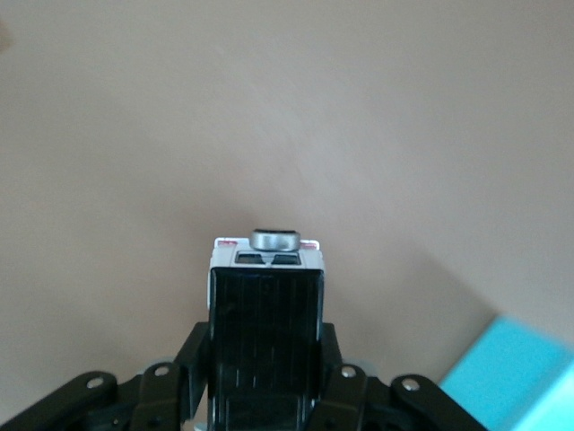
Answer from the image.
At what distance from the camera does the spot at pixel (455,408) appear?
9.7 cm.
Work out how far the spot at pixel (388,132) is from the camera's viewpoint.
32.4 cm.
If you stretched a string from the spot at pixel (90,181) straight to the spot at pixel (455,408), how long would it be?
34.0 cm.
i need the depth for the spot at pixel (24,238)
33.1 cm.
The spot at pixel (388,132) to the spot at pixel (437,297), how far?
16.7 cm.
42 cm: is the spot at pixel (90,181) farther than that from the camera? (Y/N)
N.
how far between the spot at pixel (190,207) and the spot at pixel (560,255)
36.3 cm.
